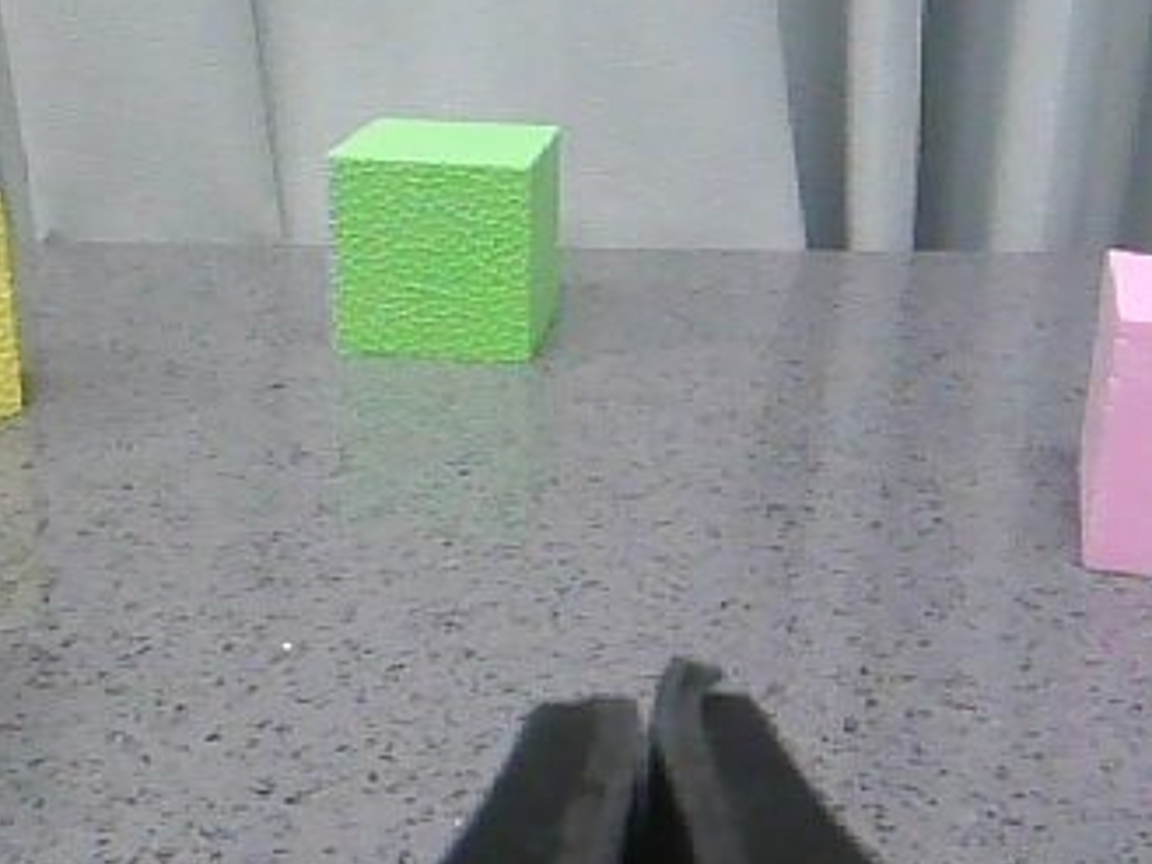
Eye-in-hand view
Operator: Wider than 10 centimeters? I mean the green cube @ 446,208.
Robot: No.
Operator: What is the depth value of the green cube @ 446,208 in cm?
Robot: 49.7
